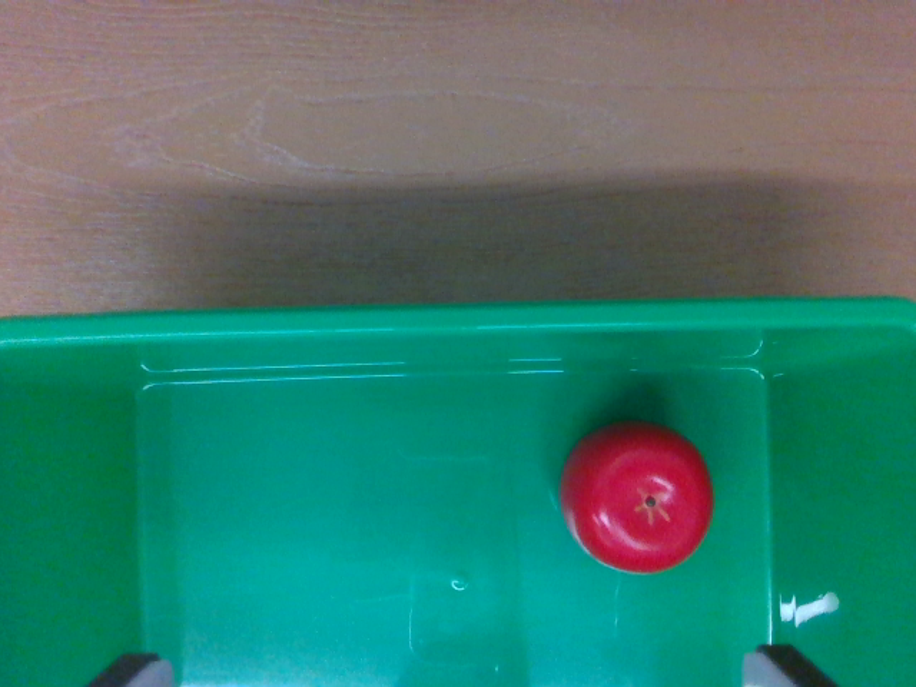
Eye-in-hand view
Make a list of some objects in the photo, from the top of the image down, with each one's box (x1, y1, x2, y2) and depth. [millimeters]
green plastic bin: [0, 299, 916, 687]; 479 mm
red tomato: [561, 422, 714, 572]; 414 mm

